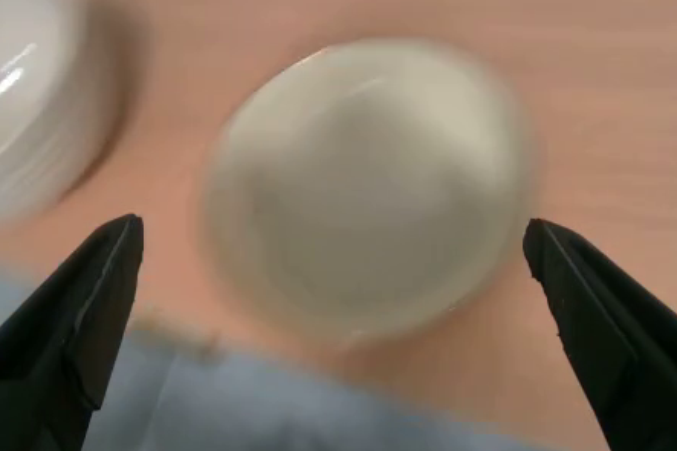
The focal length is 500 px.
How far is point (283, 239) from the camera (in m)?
0.211
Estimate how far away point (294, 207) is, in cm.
21.6
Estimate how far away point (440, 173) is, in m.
0.206
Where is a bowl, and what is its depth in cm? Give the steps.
Position in the image: (366, 196)
Edge pixels: (215, 267), (519, 115)
Span in the image = sqrt((519 - 215)**2 + (267 - 115)**2) = 340 px
Real span ~ 14.1 cm
Distance = focal length * real span / span in the image = 500 * 14.1 / 340 = 20.7 cm
